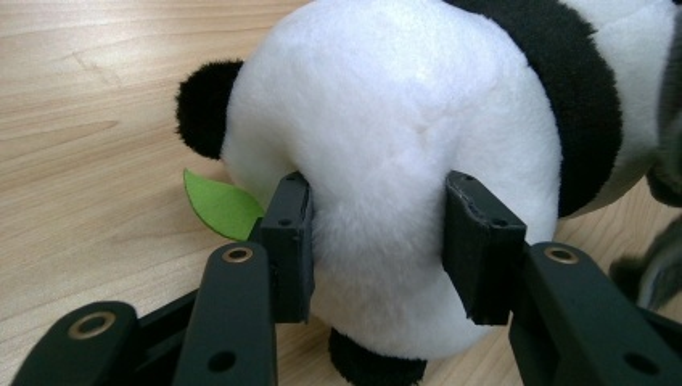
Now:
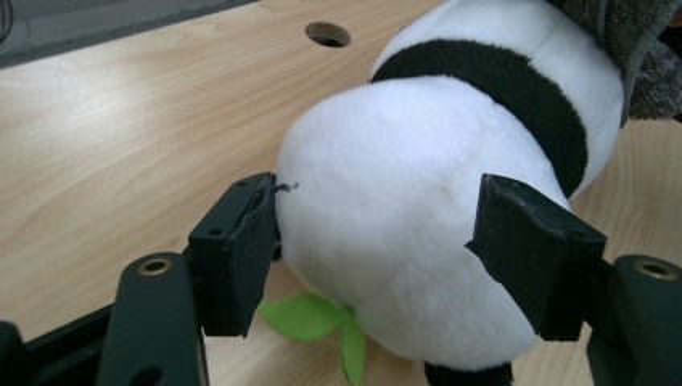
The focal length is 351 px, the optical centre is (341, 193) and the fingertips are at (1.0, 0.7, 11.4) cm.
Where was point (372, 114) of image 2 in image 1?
[373, 12]
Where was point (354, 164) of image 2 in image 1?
[325, 59]
